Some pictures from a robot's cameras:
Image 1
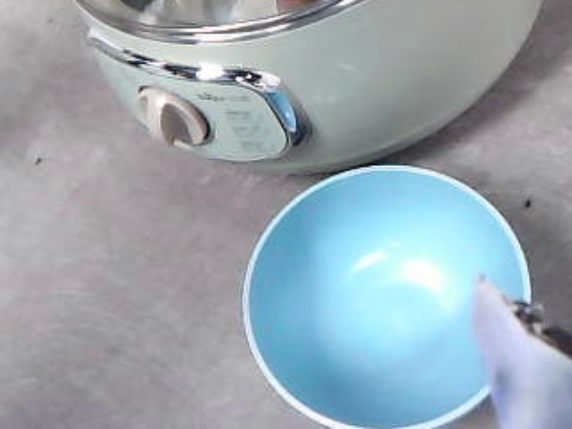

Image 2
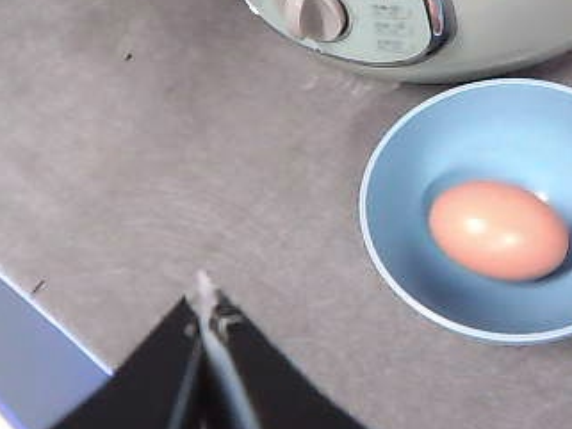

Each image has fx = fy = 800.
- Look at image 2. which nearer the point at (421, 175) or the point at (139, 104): the point at (421, 175)
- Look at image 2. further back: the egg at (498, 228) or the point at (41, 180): the point at (41, 180)
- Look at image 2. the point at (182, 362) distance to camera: 4.1 inches
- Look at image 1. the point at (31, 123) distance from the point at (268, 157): 8.7 inches
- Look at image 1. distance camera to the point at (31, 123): 20.9 inches
